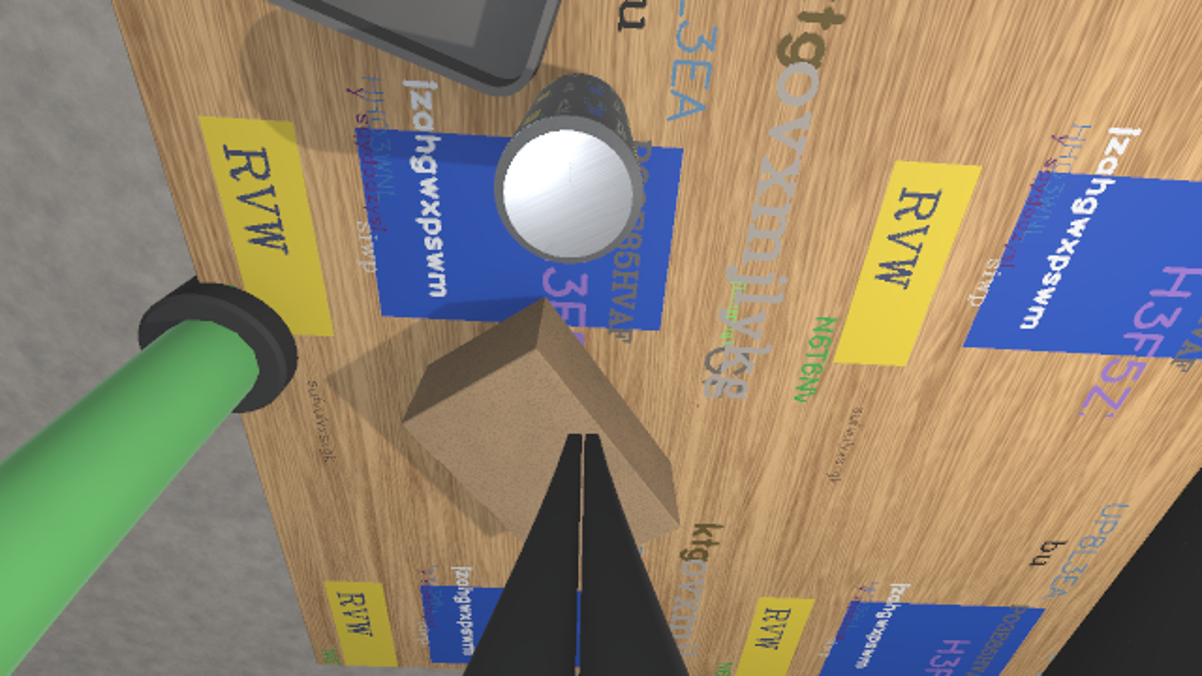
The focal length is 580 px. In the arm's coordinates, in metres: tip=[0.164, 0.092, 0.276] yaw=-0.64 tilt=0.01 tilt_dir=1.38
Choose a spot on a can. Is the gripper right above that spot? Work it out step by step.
Can: at (571, 173)
Where the gripper would land: (591, 203)
Error right in the image ≈ -0.007 m
Error up in the image ≈ 0.052 m
Image right, in the arm's axes = (cos(yaw), sin(yaw)) = (cos(-0.64), sin(-0.64)) = (0.802, -0.597)
Image up, in the arm's axes = (-sin(yaw), cos(yaw)) = (0.597, 0.802)
Move = error right * image right + error up * image up = -0.007 * (0.802, -0.597) + 0.052 * (0.597, 0.802) = (0.025, 0.046) m
New position = tip + move = (0.164, 0.092) + (0.025, 0.046) = (0.189, 0.138) m
Distance to move = sqrt(0.025^2 + 0.046^2) = 0.052 m
Lined up (within 0.02 m)? 0.052 >= 0.02, so no
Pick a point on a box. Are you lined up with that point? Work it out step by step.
Box: at (524, 419)
Where the gripper would land: (591, 203)
Error right in the image ≈ -0.035 m
Error up in the image ≈ -0.108 m
Image right, in the arm's axes = (cos(yaw), sin(yaw)) = (cos(-0.64), sin(-0.64)) = (0.802, -0.597)
Image up, in the arm's axes = (-sin(yaw), cos(yaw)) = (0.597, 0.802)
Move = error right * image right + error up * image up = -0.035 * (0.802, -0.597) + (-0.108) * (0.597, 0.802) = (-0.093, -0.066) m
New position = tip + move = (0.164, 0.092) + (-0.093, -0.066) = (0.071, 0.026) m
Distance to move = sqrt((-0.093)^2 + (-0.066)^2) = 0.114 m
Lined up (within 0.02 m)? 0.114 >= 0.02, so no
